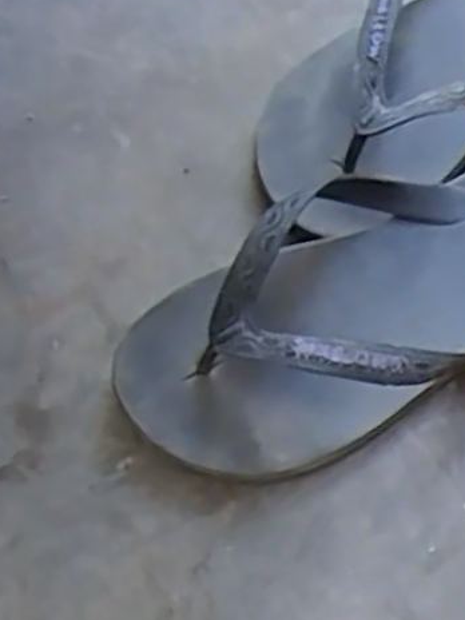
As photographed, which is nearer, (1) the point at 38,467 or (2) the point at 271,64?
(1) the point at 38,467

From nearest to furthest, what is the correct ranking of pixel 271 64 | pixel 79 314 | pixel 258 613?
pixel 258 613, pixel 79 314, pixel 271 64

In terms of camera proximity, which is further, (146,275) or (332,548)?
(146,275)

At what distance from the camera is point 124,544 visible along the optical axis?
0.42 m

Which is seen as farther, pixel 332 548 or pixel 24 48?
pixel 24 48

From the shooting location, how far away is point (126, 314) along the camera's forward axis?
0.47 metres

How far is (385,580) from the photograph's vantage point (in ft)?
1.33

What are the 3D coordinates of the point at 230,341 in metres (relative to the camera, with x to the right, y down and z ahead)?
(-0.001, 0.014, 0.409)

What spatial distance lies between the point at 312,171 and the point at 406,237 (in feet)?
0.20

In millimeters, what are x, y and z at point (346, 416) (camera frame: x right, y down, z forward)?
(50, 47, 416)

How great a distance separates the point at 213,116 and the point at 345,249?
0.11 m

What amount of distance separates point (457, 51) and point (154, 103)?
0.16m

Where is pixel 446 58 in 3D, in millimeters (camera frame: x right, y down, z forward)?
(113, -132, 494)

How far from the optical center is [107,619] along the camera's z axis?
411mm

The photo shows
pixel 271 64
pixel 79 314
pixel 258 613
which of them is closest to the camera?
pixel 258 613

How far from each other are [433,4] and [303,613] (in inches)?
12.69

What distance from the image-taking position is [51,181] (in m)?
0.50

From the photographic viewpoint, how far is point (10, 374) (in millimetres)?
458

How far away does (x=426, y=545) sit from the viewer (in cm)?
41.1

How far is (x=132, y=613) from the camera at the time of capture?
410 millimetres

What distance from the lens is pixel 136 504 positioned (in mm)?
429

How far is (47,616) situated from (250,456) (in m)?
0.11

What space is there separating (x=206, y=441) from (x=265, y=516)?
0.04 meters
